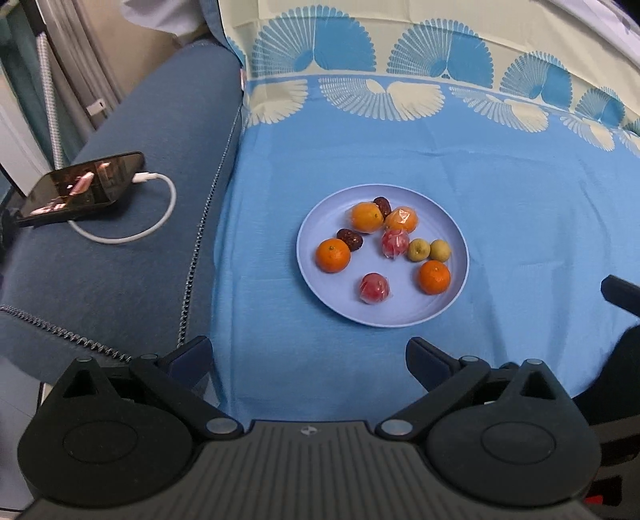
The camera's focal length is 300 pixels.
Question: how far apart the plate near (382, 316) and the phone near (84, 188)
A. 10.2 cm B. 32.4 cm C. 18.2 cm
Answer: B. 32.4 cm

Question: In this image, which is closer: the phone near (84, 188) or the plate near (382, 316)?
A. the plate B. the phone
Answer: B. the phone

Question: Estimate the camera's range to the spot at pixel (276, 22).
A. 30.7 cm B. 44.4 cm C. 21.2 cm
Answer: B. 44.4 cm

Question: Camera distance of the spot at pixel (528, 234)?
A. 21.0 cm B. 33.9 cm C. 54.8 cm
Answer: B. 33.9 cm

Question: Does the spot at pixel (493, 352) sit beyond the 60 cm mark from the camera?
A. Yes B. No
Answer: B. No

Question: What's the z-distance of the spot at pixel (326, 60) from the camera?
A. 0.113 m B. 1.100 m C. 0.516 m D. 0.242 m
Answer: C. 0.516 m

